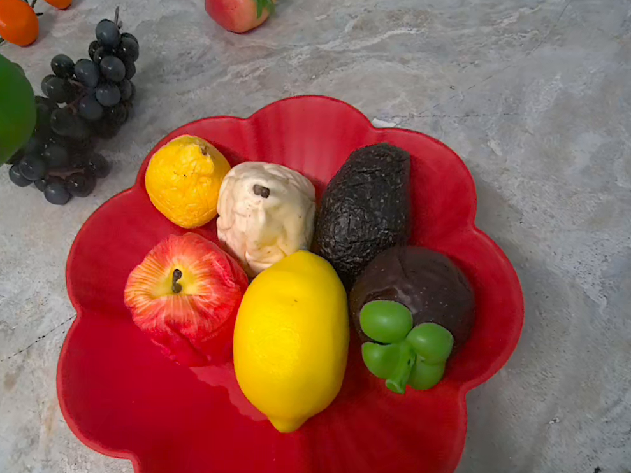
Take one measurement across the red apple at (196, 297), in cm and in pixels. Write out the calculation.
True size: about 5.9 cm
Edge pixels: (155, 342), (233, 259)
Size in the image = sqrt((233 - 155)^2 + (342 - 259)^2) = 114 px
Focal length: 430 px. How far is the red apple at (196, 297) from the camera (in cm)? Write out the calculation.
Depth = focal length * true size / size in the image = 430 * 5.9 / 114 = 22.3 cm
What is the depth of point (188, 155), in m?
0.263
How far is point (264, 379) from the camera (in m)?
0.215
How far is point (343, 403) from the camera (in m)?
0.247
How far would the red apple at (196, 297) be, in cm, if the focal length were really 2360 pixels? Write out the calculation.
Depth = focal length * true size / size in the image = 2360 * 5.9 / 114 = 122.1 cm
